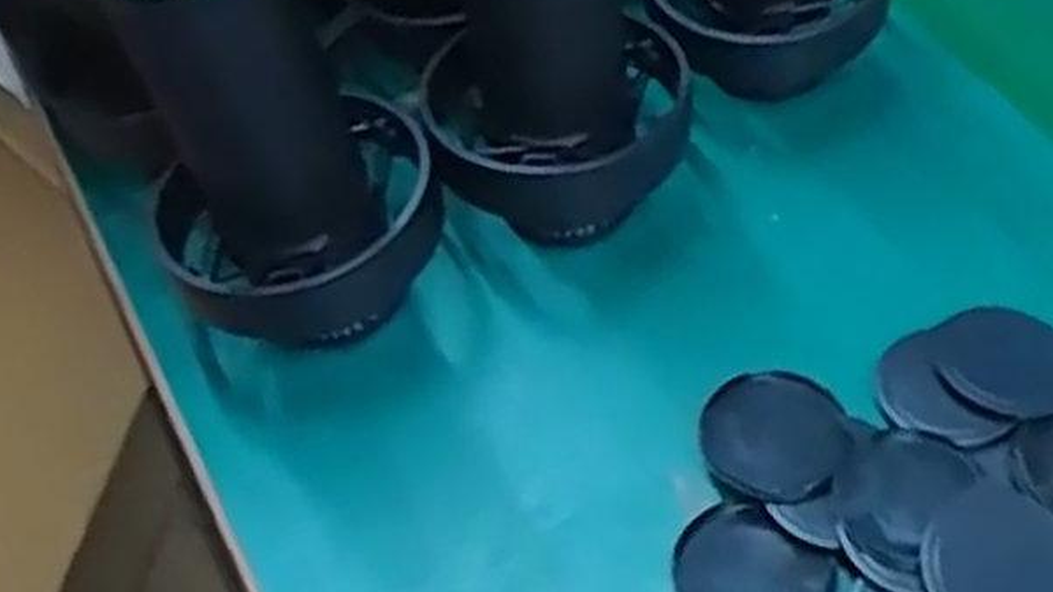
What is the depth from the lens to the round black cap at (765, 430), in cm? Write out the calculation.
Edge pixels: (698, 438), (850, 438)
Actual size across the view ≈ 5.0 cm
Apparent size = 850 - 698 = 152 px
Focal length ≈ 1290 px
Depth = focal length * actual size / apparent size = 1290 * 5.0 / 152 = 42.4 cm
